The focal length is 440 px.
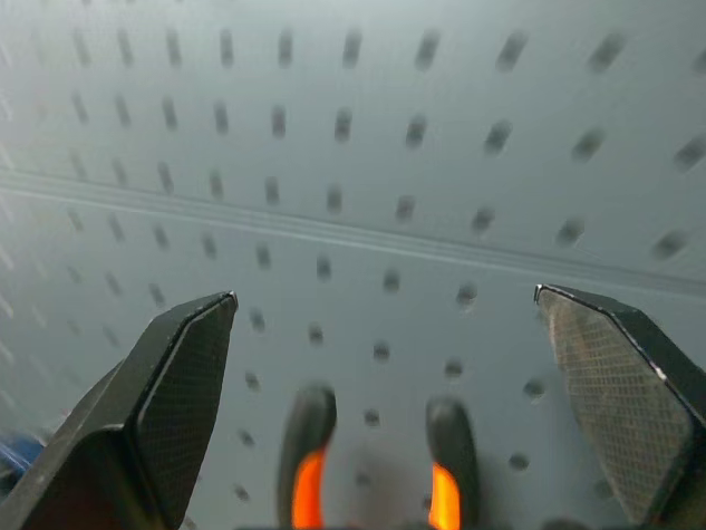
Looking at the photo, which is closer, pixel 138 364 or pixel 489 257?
pixel 138 364

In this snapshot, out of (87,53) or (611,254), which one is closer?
(611,254)

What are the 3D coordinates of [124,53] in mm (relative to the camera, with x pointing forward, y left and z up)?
(168, 88, 82)

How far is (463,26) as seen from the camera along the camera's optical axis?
0.428 ft

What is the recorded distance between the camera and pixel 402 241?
0.148 metres

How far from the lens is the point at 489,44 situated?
5.10 inches

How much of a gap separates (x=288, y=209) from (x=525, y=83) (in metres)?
0.087

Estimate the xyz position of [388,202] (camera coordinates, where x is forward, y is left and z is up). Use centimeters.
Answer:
(14.7, -1.2, 2.1)

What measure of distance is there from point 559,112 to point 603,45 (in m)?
0.020

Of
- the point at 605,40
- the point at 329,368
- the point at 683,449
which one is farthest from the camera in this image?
the point at 329,368

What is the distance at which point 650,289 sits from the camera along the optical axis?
0.429 ft

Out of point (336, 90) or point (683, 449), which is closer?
point (683, 449)

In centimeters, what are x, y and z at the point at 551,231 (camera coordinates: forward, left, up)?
(13.5, -6.1, 1.0)

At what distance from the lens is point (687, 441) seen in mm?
61

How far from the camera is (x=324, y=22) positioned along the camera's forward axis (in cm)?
14.2

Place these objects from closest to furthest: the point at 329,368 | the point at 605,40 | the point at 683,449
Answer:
the point at 683,449 → the point at 605,40 → the point at 329,368

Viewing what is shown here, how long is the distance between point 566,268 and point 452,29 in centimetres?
8.0

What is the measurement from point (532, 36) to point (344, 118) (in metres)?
0.061

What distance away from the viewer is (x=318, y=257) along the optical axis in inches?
6.25

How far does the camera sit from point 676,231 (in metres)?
0.126

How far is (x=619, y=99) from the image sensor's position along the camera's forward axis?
12.4cm

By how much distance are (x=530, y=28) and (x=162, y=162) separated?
0.137 meters

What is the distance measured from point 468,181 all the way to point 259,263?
0.081 metres
